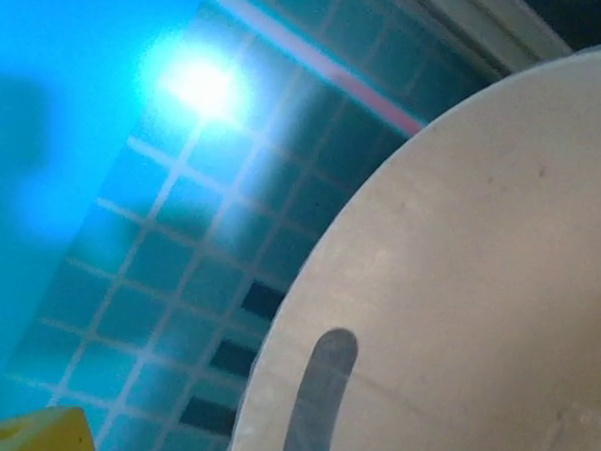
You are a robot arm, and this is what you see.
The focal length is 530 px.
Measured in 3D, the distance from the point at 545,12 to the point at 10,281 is 13.7 in.
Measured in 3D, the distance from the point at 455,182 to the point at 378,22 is 5.3 in.
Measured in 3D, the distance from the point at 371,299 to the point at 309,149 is 4.1 in.
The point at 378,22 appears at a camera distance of 12.9 in.
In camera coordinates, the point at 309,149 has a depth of 13.1 in.
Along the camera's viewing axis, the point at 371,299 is 11.5 in out.
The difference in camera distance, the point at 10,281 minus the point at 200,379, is -1.8 in.
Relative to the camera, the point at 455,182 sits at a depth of 9.8 in.
